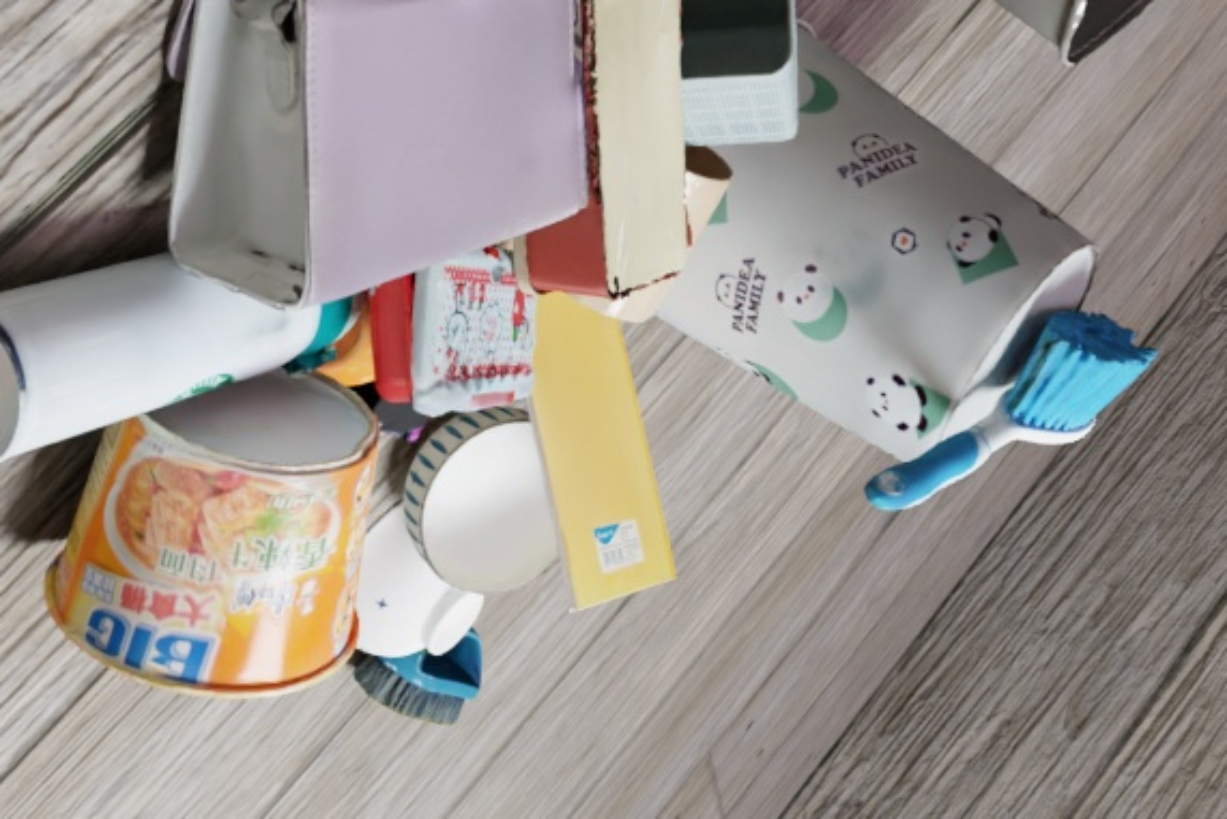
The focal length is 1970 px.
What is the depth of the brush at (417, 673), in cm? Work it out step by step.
Opposite edges: (352, 677), (482, 651)
Actual size across the view ≈ 9.1 cm
Size in the image = √((482 − 352)² + (677 − 651)²) = 133 px
Distance = focal length × actual size / size in the image = 1970 × 9.1 / 133 = 134.8 cm
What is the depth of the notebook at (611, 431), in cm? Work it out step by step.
Opposite edges: (558, 291), (627, 596)
Actual size across the view ≈ 19.2 cm
Size in the image = √((627 − 558)² + (596 − 291)²) = 313 px
Distance = focal length × actual size / size in the image = 1970 × 19.2 / 313 = 120.8 cm
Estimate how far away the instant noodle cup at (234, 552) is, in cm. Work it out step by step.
Opposite edges: (50, 562), (361, 561)
Actual size across the view ≈ 14.5 cm
Size in the image = √((361 − 50)² + (562 − 561)²) = 311 px
Distance = focal length × actual size / size in the image = 1970 × 14.5 / 311 = 91.8 cm
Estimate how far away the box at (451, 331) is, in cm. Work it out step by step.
Opposite edges: (465, 254), (464, 412)
Actual size across the view ≈ 8.0 cm
Size in the image = √((465 − 464)² + (412 − 254)²) = 158 px
Distance = focal length × actual size / size in the image = 1970 × 8.0 / 158 = 99.7 cm
